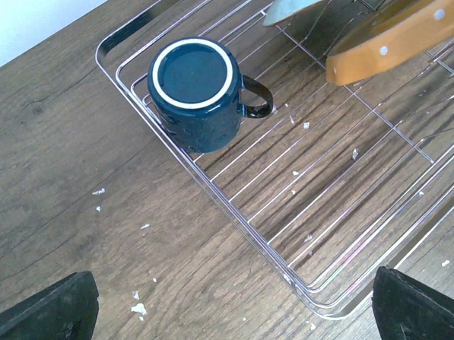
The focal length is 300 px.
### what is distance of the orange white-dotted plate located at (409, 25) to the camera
Its depth is about 21.8 cm.

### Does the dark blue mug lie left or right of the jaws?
My answer: left.

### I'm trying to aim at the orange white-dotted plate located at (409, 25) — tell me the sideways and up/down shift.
Shift 13.0 cm right and 8.3 cm up.

